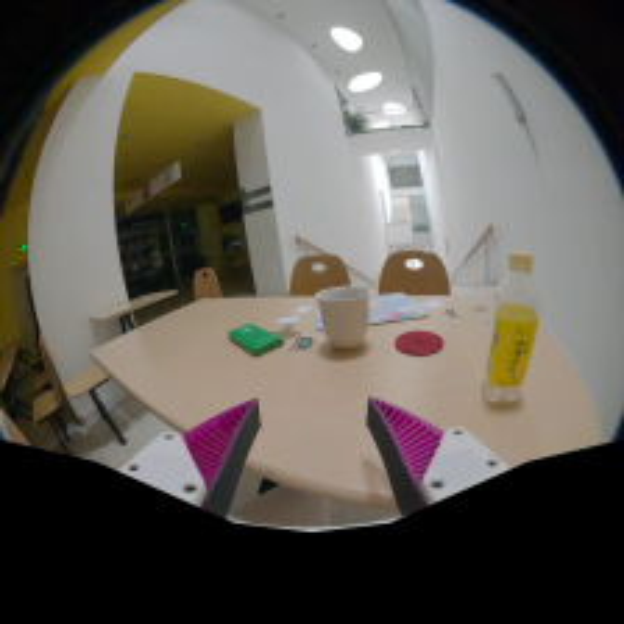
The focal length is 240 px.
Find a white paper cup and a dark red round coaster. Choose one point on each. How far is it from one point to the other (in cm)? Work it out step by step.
White paper cup: pixel (346, 307), depth ~ 36.8 cm
Dark red round coaster: pixel (413, 344), depth ~ 38.7 cm
Difference across the image ~ 13.4 cm
Depth difference = 38.7 - 36.8 = 1.9 cm
Distance = sqrt(difference across the image**2 + depth difference**2) = sqrt(13.4**2 + 1.9**2) = 13.5 cm
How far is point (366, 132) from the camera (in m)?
4.687
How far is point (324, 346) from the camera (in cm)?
43.5
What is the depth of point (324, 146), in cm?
415.0
